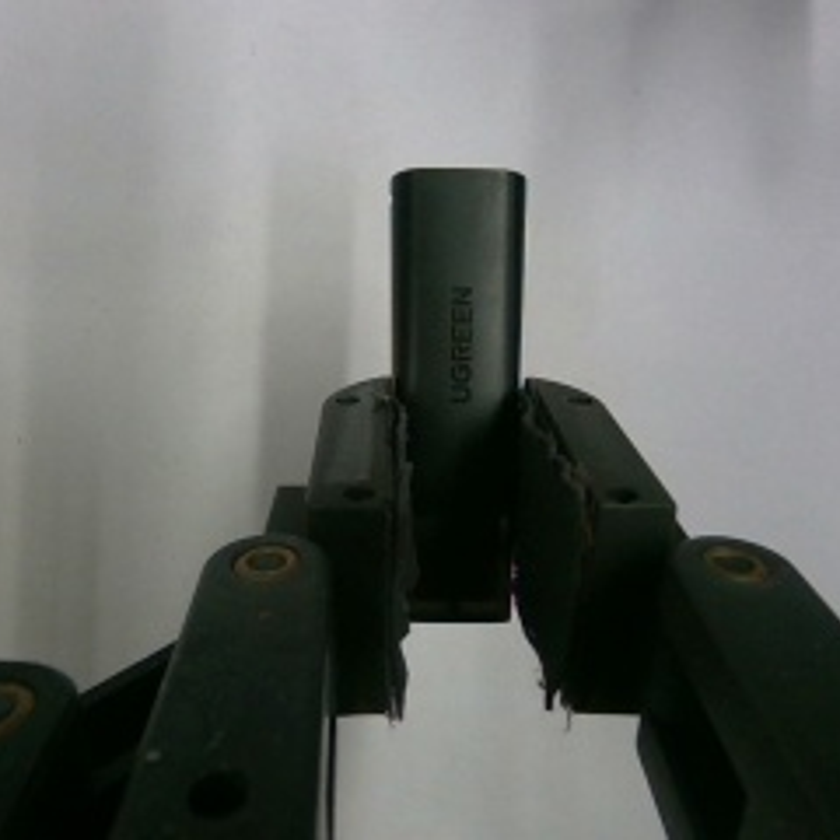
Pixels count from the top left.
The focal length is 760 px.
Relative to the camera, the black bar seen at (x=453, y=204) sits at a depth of 0.086m.
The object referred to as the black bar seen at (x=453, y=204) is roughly 0.052m long.
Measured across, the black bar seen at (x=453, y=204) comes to 0.014m.
